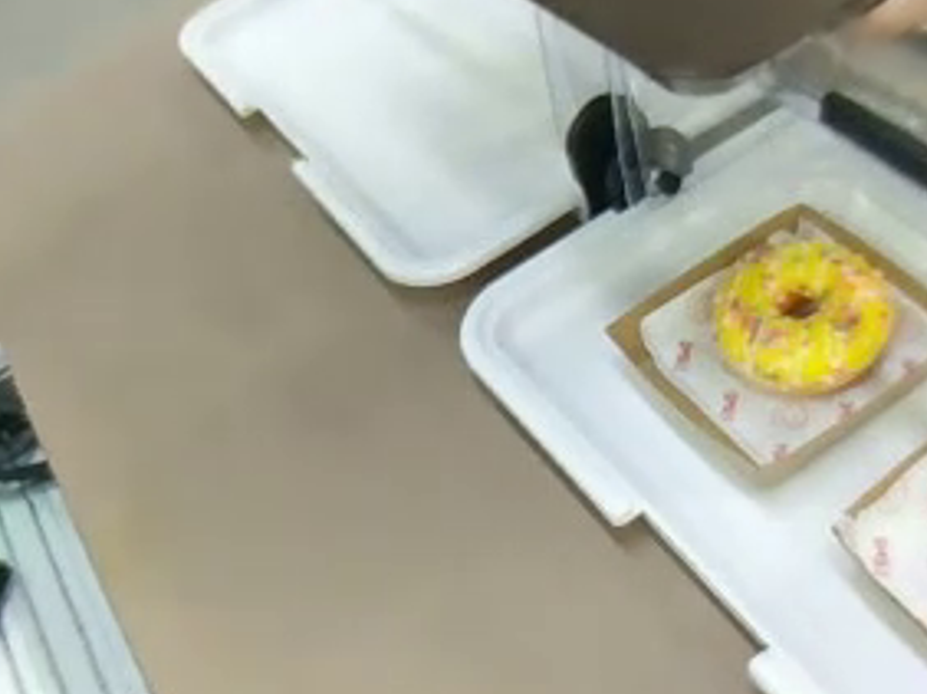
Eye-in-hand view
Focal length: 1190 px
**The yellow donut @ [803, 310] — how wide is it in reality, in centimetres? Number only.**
9

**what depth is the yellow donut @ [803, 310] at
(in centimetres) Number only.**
60

